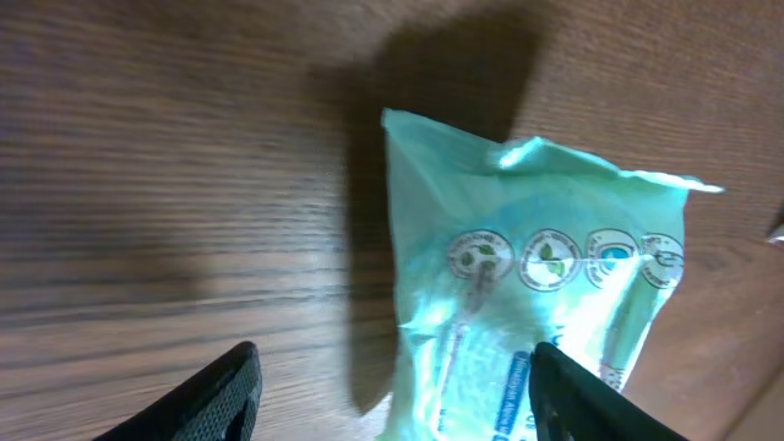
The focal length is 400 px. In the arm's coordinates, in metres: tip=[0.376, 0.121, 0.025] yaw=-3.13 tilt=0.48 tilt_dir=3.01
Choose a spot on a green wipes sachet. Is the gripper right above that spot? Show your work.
Green wipes sachet: pixel (537, 232)
Going straight down, the gripper lands at: (340, 289)
Gap right in the picture ≈ 0.039 m
Gap up in the picture ≈ 0.028 m
Picture right, in the arm's axes = (cos(yaw), sin(yaw)) = (cos(-3.13), sin(-3.13)) = (-1.000, -0.012)
Picture up, in the arm's axes = (-sin(yaw), cos(yaw)) = (0.012, -1.000)
Move = gap right · picture right + gap up · picture up = 0.039 · (-1.000, -0.012) + 0.028 · (0.012, -1.000) = (-0.039, -0.028) m
Target = tip + move = (0.376, 0.121) + (-0.039, -0.028) = (0.337, 0.093) m
Length of the move = √((-0.039)² + (-0.028)²) = 0.048 m
Lined up (within 0.02 m)? 0.048 ≥ 0.02, so no
